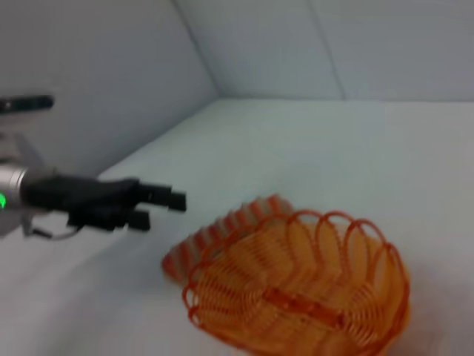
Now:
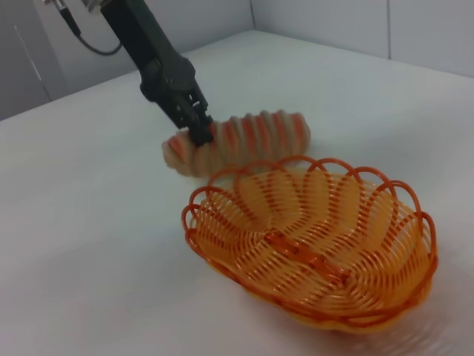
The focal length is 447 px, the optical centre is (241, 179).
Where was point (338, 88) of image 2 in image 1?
[303, 136]
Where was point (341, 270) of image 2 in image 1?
[336, 311]
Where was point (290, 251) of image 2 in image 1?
[288, 303]
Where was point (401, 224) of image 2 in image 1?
[376, 256]
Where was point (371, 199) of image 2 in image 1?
[345, 239]
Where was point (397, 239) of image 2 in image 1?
[376, 271]
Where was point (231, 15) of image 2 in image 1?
[195, 90]
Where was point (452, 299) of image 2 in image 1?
[438, 315]
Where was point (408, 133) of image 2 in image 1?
[372, 165]
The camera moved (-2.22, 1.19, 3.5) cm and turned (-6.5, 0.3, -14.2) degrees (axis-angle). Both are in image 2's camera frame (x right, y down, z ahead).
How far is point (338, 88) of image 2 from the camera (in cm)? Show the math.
In image 1: (303, 136)
Lens distortion: small
Without the rotation = (303, 136) rotated by (6.5, -0.3, 14.2) degrees = (317, 101)
Shift in x = 317 - 338 = -21 px
Pixels from centre = 317 - 241 = 76 px
Depth = (focal length × move right - pixels from centre × move ahead) / shift = (447 × (-2.22) - 76 × 3.5) / (-21) = (-992.34 - 266) / (-21) = -1258.34 / (-21) = 59.9 cm
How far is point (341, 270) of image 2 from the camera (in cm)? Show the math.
In image 1: (336, 311)
Lens distortion: small
Without the rotation = (336, 311) rotated by (6.5, -0.3, 14.2) degrees = (303, 276)
Shift in x = 303 - 341 = -38 px
Pixels from centre = 303 - 241 = 62 px
Depth = (focal length × move right - pixels from centre × move ahead) / shift = (447 × (-2.22) - 62 × 3.5) / (-38) = (-992.34 - 217) / (-38) = -1209.34 / (-38) = 31.8 cm
